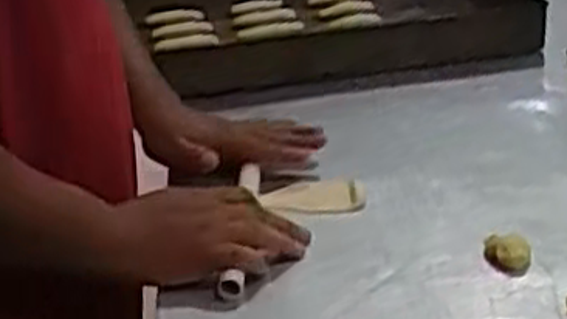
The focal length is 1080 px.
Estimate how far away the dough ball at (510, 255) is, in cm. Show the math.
Edges: (483, 254), (531, 254)
Real size ≈ 3.9 cm
Size in the image = 531 − 483 = 48 px
Depth = focal length × real size ÷ size in the image = 1080 × 3.9 ÷ 48 = 87.8 cm
